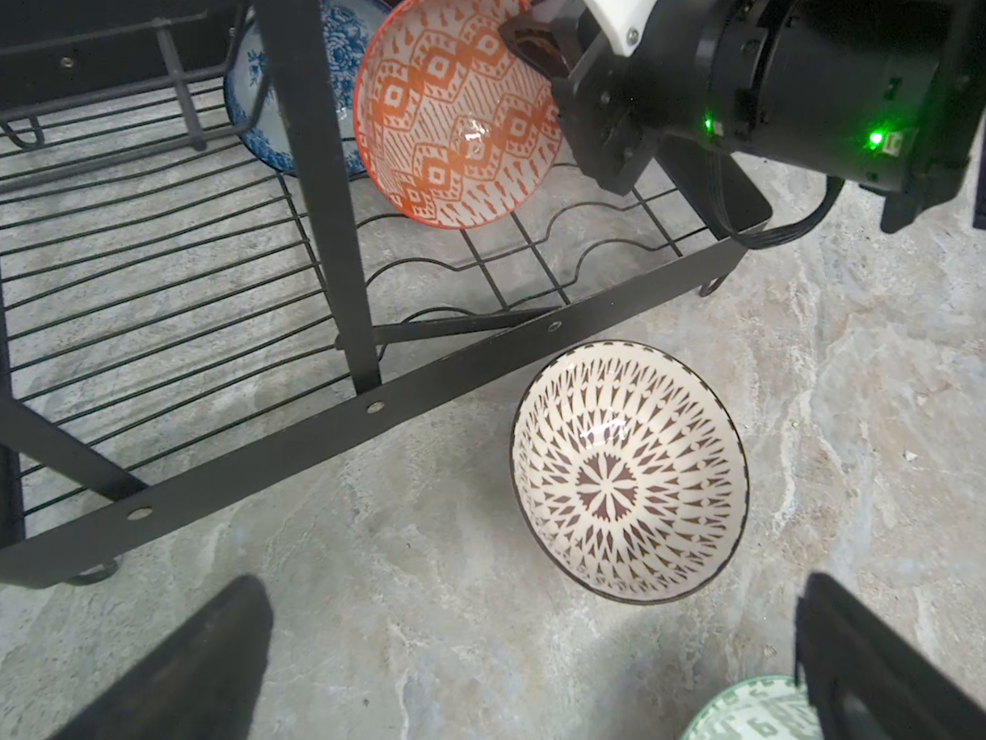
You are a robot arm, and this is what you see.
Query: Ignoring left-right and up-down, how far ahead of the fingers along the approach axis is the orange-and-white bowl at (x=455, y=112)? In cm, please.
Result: About 26.0 cm.
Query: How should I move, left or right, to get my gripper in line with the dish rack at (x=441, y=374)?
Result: Left.
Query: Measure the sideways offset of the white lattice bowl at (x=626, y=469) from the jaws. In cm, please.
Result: Right 5.3 cm.
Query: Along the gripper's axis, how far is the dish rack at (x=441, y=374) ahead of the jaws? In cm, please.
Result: About 15.9 cm.
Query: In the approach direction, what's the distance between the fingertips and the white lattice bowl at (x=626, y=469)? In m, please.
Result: About 0.162 m.
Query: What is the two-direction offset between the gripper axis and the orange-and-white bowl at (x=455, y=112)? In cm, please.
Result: Left 4.1 cm and up 3.3 cm.
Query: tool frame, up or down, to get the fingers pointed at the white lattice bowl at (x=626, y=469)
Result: Down.
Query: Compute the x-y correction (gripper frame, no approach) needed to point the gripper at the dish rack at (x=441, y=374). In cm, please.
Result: Left 4.3 cm and down 6.6 cm.
